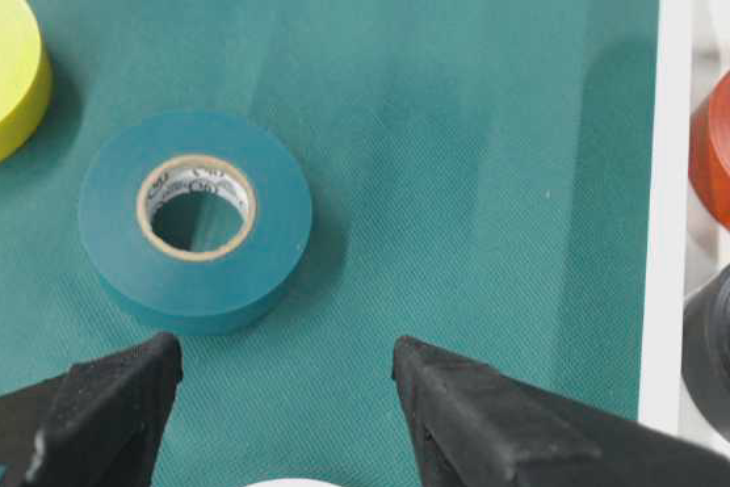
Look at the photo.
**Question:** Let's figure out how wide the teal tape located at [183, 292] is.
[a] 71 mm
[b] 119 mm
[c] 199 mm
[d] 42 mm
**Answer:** a

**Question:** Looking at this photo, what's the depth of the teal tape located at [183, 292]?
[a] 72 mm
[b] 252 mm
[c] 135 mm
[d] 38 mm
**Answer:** b

